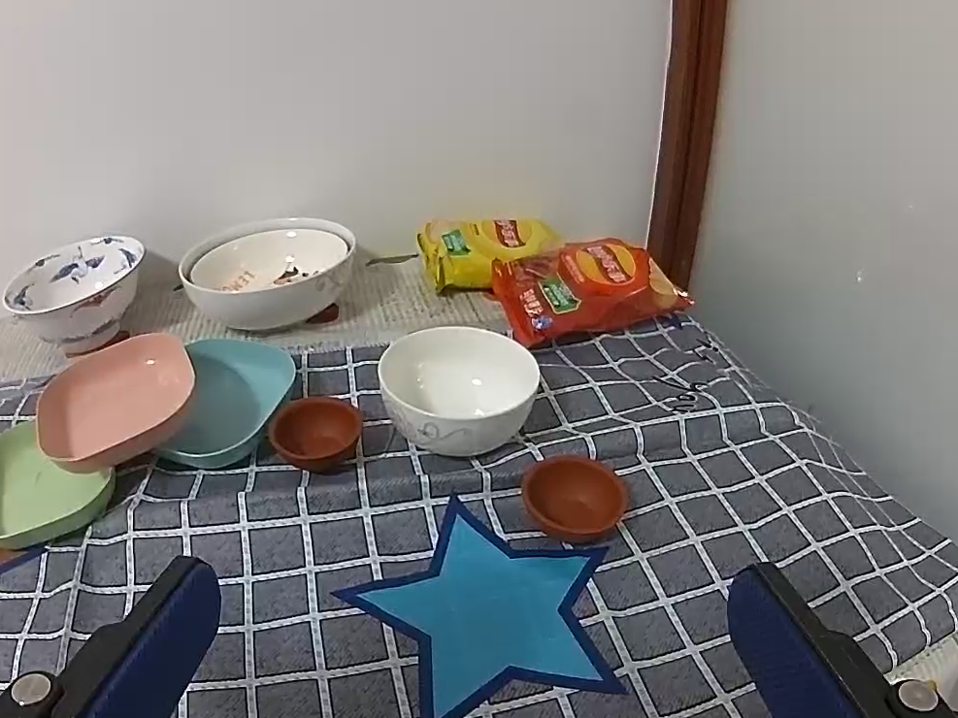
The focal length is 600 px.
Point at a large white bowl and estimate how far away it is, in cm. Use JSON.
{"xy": [267, 271], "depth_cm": 67.5}
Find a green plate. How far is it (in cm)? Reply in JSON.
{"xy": [37, 486], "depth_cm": 40.5}
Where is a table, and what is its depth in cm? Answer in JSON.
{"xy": [755, 489], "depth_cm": 42.8}
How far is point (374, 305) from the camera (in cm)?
64.7
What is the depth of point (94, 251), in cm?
61.8
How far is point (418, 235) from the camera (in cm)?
70.9
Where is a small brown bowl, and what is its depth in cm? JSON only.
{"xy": [315, 433], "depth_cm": 46.2}
